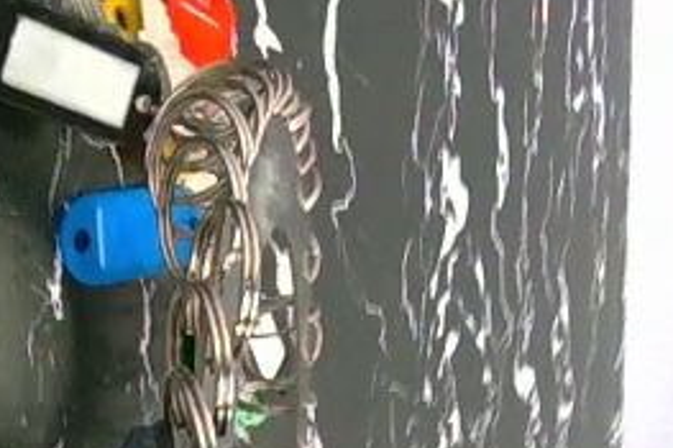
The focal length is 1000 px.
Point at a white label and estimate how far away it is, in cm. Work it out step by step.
Position in the image: (52, 65)
Opposite edges: (58, 104), (83, 42)
Apparent size = sqrt((83 - 58)^2 + (104 - 42)^2) = 67 px
Actual size ≈ 1.4 cm
Distance from the camera = focal length * actual size / apparent size = 1000 * 1.4 / 67 = 20.9 cm
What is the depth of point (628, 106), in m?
0.60
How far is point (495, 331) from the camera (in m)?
0.47
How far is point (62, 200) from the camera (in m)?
0.23
